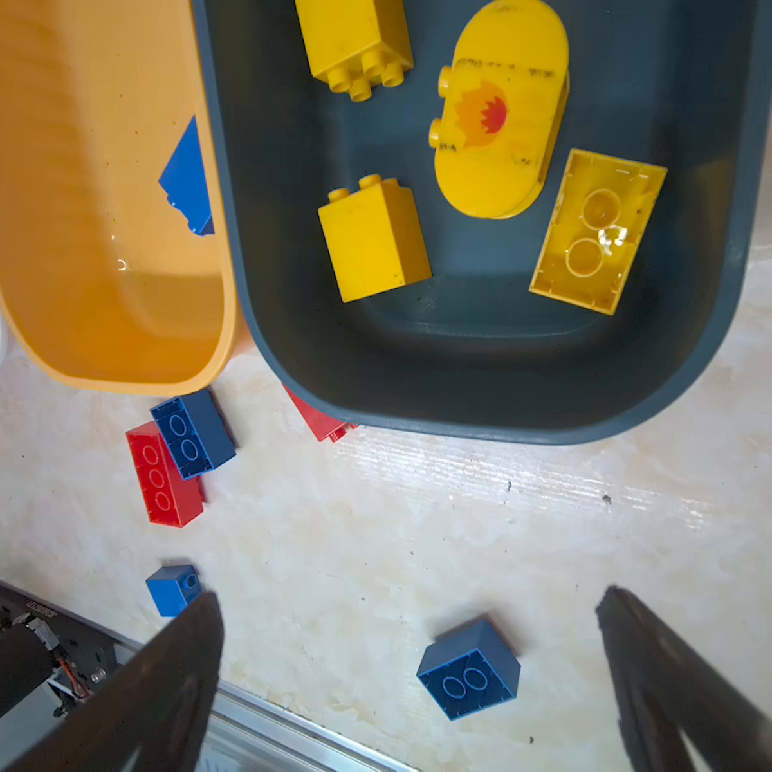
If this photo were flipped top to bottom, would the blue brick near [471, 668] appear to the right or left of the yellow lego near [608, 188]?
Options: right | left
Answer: left
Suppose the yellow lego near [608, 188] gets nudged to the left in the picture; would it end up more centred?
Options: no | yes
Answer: yes
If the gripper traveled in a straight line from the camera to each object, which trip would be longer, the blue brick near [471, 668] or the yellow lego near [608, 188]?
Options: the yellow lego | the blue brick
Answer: the blue brick
